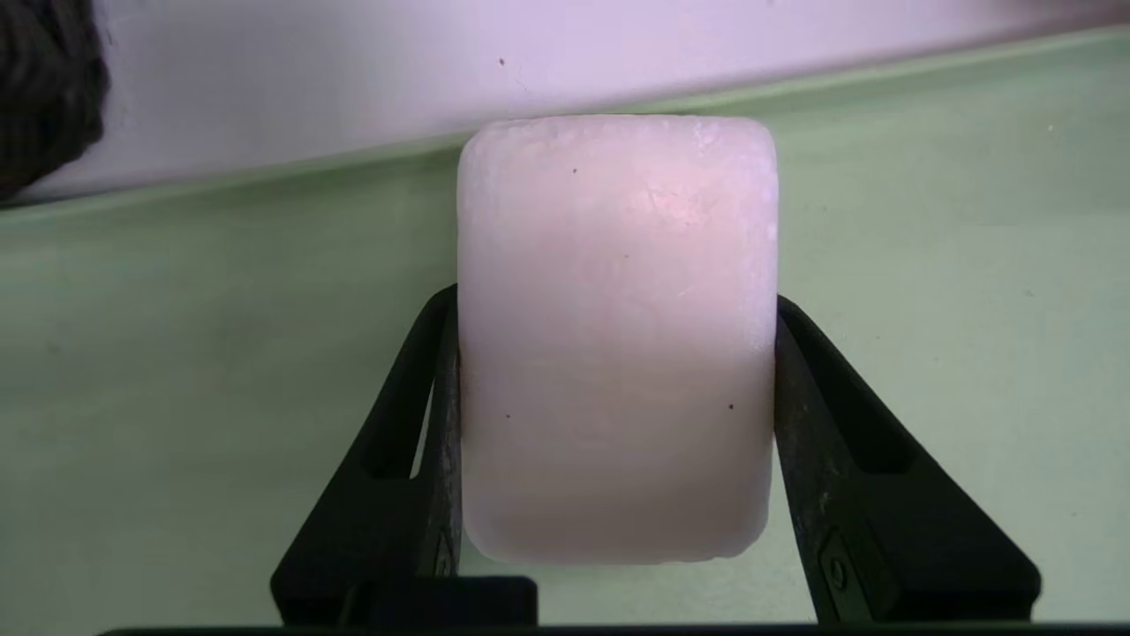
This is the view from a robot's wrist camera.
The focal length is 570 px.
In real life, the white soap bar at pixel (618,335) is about 3.6in long.
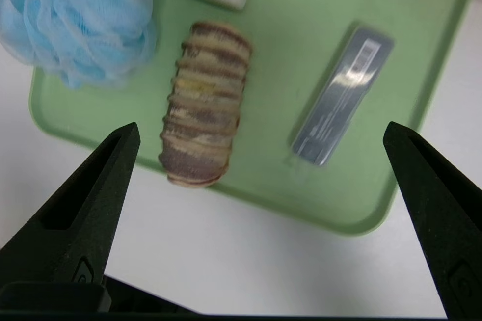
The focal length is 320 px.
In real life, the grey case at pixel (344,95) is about 5.0in long.
